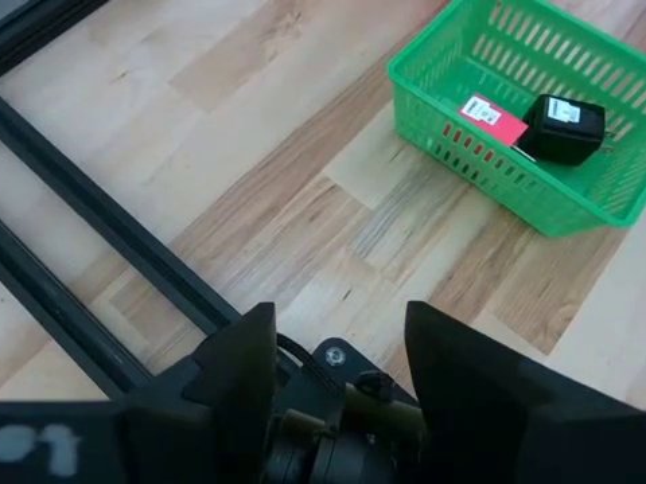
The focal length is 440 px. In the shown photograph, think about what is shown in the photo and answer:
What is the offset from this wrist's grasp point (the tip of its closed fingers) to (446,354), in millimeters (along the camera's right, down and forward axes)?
(17, 1, -28)

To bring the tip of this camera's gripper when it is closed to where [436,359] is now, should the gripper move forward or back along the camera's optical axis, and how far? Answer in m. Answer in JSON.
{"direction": "back", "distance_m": 0.023}

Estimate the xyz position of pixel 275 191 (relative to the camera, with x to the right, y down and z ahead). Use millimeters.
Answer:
(-31, -32, 281)

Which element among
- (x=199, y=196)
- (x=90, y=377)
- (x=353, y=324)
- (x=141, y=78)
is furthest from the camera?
(x=141, y=78)

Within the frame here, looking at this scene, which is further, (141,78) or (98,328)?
(141,78)

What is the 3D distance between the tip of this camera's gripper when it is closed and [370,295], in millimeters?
151

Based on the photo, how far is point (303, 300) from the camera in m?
0.26

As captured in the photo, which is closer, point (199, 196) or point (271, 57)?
point (199, 196)

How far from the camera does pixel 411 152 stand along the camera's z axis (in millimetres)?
297

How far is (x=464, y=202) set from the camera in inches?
11.22

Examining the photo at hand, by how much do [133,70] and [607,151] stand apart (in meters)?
0.33

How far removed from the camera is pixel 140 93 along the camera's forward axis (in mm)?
303

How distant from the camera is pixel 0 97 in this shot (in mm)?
275

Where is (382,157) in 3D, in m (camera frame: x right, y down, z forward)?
(0.040, -0.056, 0.294)

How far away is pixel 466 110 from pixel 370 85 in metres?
0.08

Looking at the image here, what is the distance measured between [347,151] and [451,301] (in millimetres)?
118

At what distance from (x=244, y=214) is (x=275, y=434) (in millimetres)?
186

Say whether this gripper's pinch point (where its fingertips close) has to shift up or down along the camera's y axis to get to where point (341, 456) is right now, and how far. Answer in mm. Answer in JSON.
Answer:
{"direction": "down", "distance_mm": 25}

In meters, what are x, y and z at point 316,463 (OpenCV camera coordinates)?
(-0.001, 0.046, 0.089)

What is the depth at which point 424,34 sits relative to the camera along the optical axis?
0.26m

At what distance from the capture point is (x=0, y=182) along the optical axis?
26.9cm

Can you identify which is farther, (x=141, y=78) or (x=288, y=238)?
(x=141, y=78)

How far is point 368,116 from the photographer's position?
1.004 ft

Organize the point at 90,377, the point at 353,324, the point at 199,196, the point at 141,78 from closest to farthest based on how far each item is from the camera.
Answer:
the point at 90,377, the point at 353,324, the point at 199,196, the point at 141,78

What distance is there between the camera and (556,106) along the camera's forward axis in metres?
0.27

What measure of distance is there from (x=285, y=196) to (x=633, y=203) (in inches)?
7.48

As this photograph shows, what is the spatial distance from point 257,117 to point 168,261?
0.12 metres
